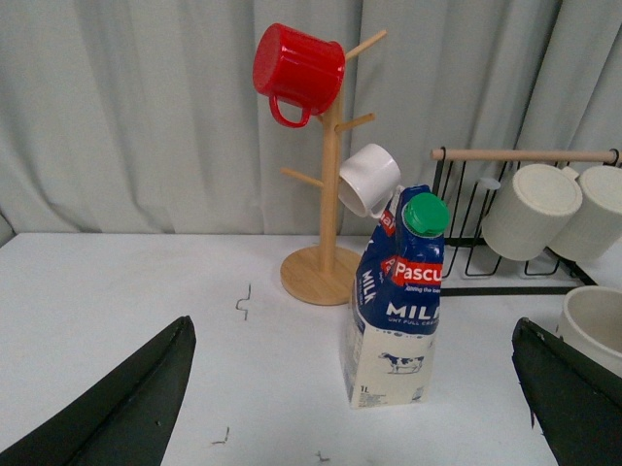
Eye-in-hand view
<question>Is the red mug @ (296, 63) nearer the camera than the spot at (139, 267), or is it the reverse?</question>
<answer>the red mug @ (296, 63)</answer>
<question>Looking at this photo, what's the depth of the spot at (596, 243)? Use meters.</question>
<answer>0.458 metres</answer>
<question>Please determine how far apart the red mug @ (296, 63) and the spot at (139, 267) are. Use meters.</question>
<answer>0.374 metres</answer>
